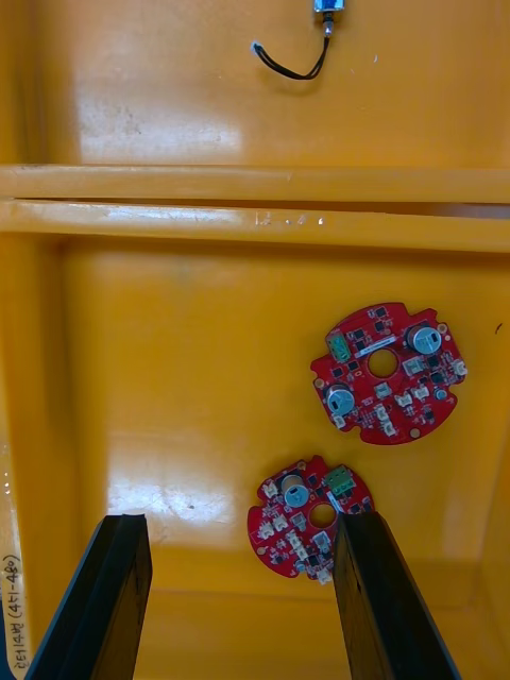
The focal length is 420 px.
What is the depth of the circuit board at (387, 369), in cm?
27.0
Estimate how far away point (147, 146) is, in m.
0.250
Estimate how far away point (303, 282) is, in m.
0.263
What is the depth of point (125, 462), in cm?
29.8
